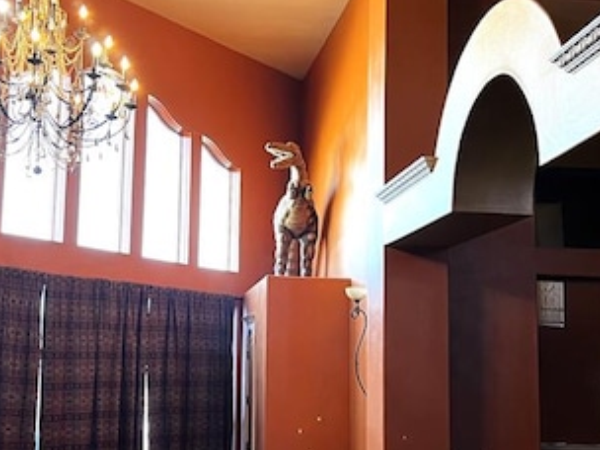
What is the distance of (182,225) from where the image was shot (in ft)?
30.7

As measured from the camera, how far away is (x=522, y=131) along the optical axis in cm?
503

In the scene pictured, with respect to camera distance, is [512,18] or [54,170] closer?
[512,18]

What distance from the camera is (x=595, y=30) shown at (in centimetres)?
348

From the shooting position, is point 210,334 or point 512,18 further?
point 210,334

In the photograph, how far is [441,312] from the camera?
6.41m

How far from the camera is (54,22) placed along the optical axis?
453 cm

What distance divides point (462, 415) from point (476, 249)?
1.24 meters

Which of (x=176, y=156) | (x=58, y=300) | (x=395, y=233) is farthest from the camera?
(x=176, y=156)

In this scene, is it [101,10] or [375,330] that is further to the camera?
[101,10]

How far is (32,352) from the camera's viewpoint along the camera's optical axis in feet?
24.9

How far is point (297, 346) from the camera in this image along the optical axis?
8094mm

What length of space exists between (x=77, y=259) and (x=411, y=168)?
12.4ft

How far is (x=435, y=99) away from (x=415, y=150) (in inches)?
16.3

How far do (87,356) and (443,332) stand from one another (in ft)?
11.0

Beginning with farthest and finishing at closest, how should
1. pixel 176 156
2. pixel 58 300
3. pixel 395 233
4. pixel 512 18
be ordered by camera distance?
1. pixel 176 156
2. pixel 58 300
3. pixel 395 233
4. pixel 512 18

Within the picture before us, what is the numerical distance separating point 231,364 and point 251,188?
1997 millimetres

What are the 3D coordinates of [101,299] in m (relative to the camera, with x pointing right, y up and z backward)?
(-1.83, -0.68, -8.18)

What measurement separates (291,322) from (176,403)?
5.07ft

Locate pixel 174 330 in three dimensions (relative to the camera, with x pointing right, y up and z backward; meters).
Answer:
(-1.25, -1.05, -8.84)

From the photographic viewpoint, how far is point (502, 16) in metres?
4.35

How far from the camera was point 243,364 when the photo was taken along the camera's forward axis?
9116 mm

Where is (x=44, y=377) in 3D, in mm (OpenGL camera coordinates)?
(-2228, -1334, -7673)
